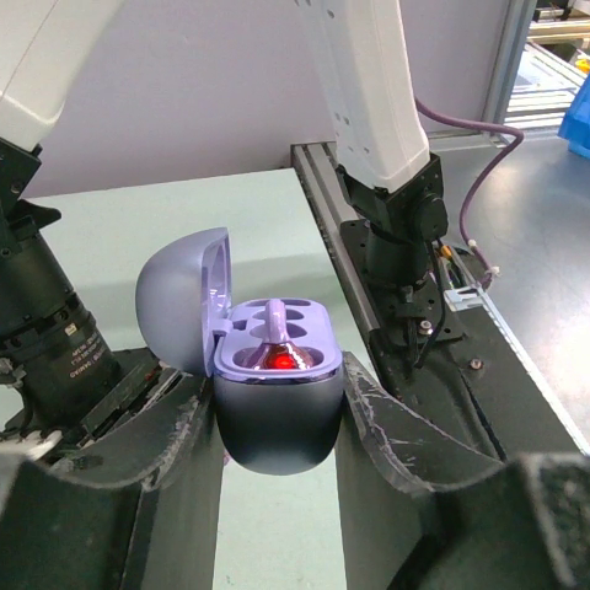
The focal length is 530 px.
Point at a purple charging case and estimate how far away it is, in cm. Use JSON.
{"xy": [277, 406], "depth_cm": 10.1}
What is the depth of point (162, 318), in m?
0.105
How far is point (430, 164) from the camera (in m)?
0.424
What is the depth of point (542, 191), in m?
0.674
